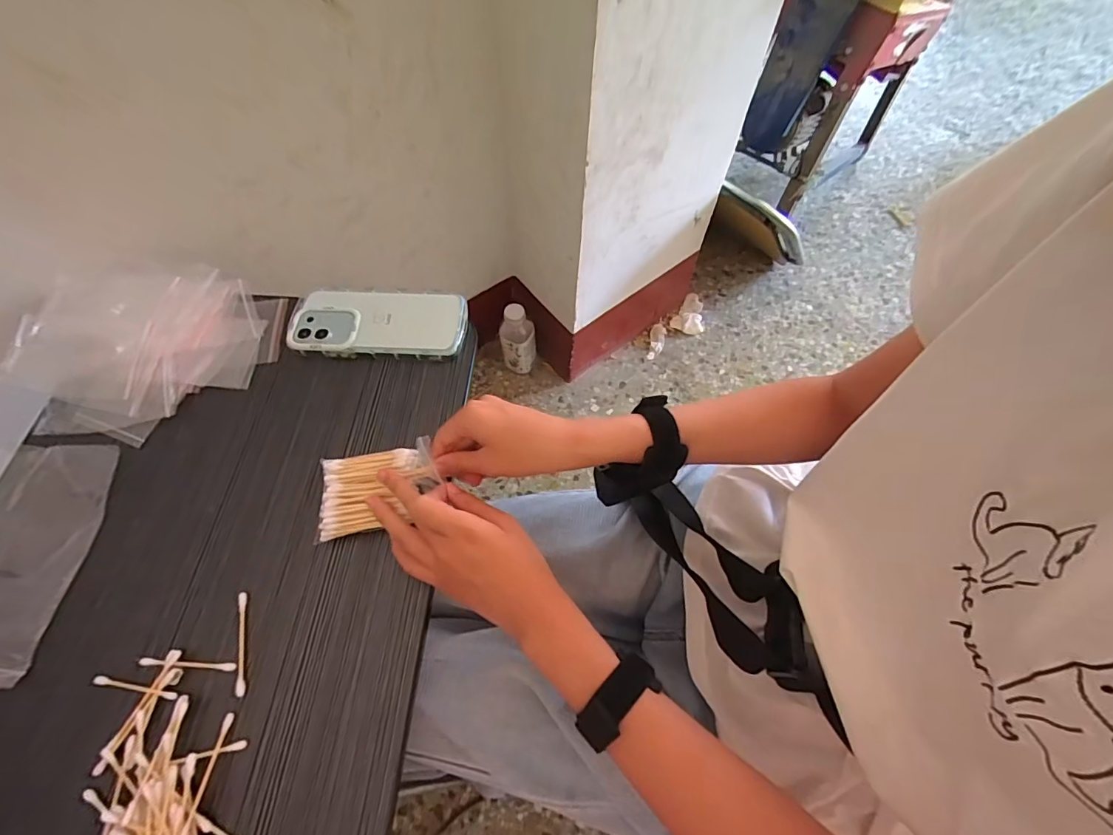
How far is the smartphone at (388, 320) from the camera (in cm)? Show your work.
Edge pixels: (289, 322), (467, 325)
True span across the line of sight ≈ 18.0 cm
Span in the image = sqrt((467 - 289)^2 + (325 - 322)^2) = 178 px
Focal length ≈ 470 px
Depth = focal length * true span / span in the image = 470 * 18.0 / 178 = 47.5 cm
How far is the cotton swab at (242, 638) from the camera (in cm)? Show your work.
Edge pixels: (244, 591), (240, 698)
True span across the line of sight ≈ 7.9 cm
Span in the image = sqrt((244 - 240)^2 + (698 - 591)^2) = 107 px
Depth = focal length * true span / span in the image = 470 * 7.9 / 107 = 34.7 cm
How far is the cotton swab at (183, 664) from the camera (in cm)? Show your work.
Edge pixels: (138, 659), (238, 664)
True span across the line of sight ≈ 7.2 cm
Span in the image = sqrt((238 - 138)^2 + (664 - 659)^2) = 100 px
Depth = focal length * true span / span in the image = 470 * 7.2 / 100 = 33.8 cm
